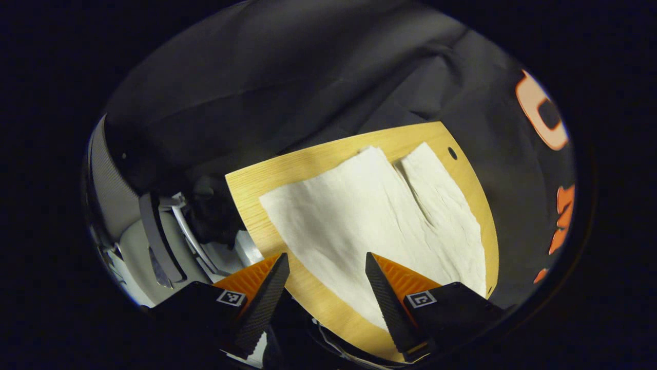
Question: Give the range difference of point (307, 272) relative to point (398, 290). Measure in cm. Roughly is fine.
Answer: 11 centimetres.

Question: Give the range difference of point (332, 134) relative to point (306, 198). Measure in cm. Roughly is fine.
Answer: 59 centimetres.

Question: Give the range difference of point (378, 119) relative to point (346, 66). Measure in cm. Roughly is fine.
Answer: 22 centimetres.

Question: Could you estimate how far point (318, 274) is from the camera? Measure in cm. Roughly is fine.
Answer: 19 centimetres.

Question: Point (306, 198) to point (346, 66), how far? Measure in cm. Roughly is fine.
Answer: 51 centimetres.

